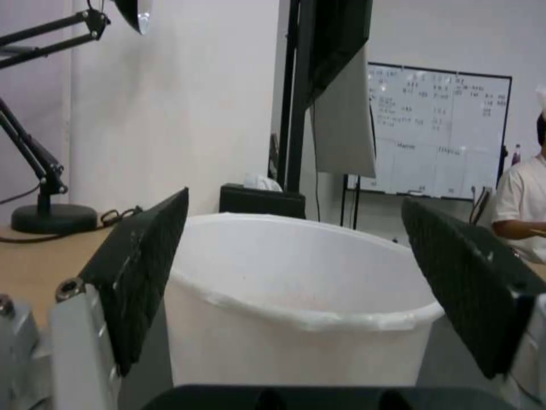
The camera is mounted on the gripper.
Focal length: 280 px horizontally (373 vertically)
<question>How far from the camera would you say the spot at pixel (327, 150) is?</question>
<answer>1942mm</answer>
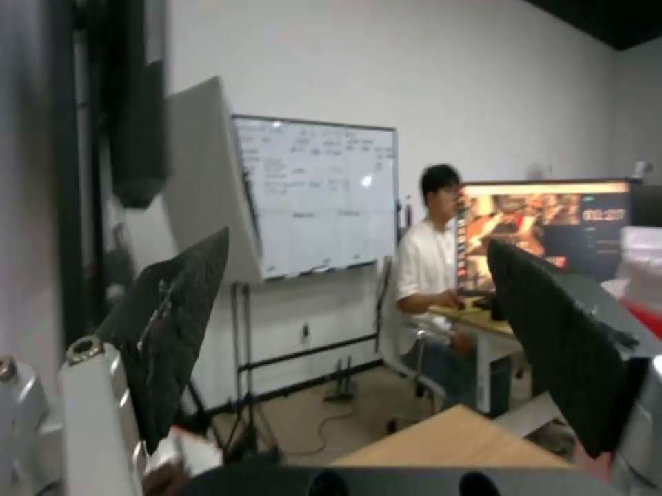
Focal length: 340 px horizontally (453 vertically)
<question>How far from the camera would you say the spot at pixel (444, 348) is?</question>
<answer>1849mm</answer>
